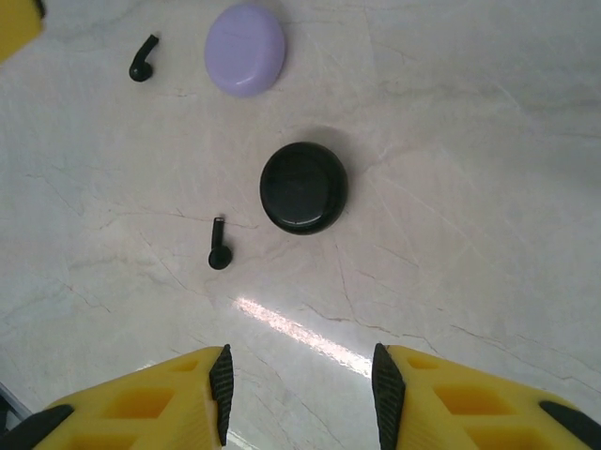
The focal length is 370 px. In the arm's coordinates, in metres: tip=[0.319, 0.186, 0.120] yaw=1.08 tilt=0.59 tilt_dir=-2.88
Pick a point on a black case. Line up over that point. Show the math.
Black case: pixel (304, 188)
Where the gripper would land: (389, 285)
Gap right in the image ≈ -0.040 m
Gap up in the image ≈ 0.051 m
Image right, in the arm's axes = (cos(yaw), sin(yaw)) = (cos(1.08), sin(1.08)) = (0.471, 0.882)
Image up, in the arm's axes = (-sin(yaw), cos(yaw)) = (-0.882, 0.471)
Move = gap right × image right + gap up × image up = -0.040 × (0.471, 0.882) + 0.051 × (-0.882, 0.471) = (-0.064, -0.011) m
New position = tip + move = (0.319, 0.186) + (-0.064, -0.011) = (0.255, 0.175) m
Length of the move = √((-0.064)² + (-0.011)²) = 0.065 m
Lined up already (within 0.02 m)? 0.065 ≥ 0.02, so no
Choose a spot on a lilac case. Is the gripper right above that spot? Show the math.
Lilac case: pixel (245, 50)
Where the gripper would land: (389, 285)
Gap right in the image ≈ -0.072 m
Gap up in the image ≈ 0.127 m
Image right, in the arm's axes = (cos(yaw), sin(yaw)) = (cos(1.08), sin(1.08)) = (0.471, 0.882)
Image up, in the arm's axes = (-sin(yaw), cos(yaw)) = (-0.882, 0.471)
Move = gap right × image right + gap up × image up = -0.072 × (0.471, 0.882) + 0.127 × (-0.882, 0.471) = (-0.146, -0.004) m
New position = tip + move = (0.319, 0.186) + (-0.146, -0.004) = (0.173, 0.182) m
Length of the move = √((-0.146)² + (-0.004)²) = 0.146 m
Lined up (within 0.02 m)? 0.146 ≥ 0.02, so no
